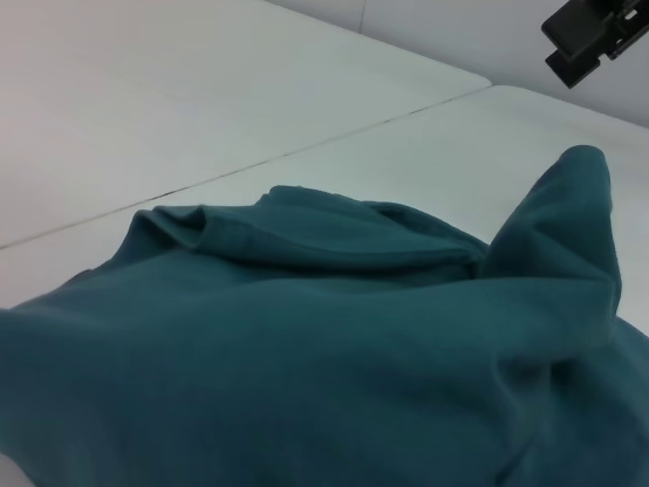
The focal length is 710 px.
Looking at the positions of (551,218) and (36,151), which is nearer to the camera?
(551,218)

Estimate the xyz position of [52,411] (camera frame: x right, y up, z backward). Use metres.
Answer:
(-0.075, -0.046, -0.196)

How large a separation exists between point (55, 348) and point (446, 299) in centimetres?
11.6

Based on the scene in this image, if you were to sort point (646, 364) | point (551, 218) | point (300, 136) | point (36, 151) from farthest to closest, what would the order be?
point (300, 136) > point (36, 151) > point (646, 364) > point (551, 218)

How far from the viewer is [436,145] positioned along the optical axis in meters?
0.577

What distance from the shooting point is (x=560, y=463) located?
0.268 m

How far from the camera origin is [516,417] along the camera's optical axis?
0.724 feet

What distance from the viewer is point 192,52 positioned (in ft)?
2.295

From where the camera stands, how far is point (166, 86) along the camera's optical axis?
0.605 m

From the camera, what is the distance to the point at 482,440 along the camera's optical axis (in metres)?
0.211

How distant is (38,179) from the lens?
1.406ft

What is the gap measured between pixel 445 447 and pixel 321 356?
0.150 feet

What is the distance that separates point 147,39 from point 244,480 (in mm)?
613

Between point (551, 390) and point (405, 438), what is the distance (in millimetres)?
113

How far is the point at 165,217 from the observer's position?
297 mm

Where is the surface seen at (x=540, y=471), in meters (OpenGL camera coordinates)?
(0.079, -0.084, -0.263)

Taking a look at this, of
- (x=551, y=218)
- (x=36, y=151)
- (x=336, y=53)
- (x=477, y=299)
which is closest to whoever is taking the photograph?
(x=477, y=299)

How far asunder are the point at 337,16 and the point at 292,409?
77.4 centimetres

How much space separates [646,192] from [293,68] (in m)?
0.341

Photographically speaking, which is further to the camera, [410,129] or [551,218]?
[410,129]

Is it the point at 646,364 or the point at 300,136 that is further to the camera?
the point at 300,136

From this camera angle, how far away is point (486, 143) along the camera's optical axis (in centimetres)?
60.0

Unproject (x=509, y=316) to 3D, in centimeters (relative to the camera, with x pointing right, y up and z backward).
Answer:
(5.8, -2.3, -22.6)
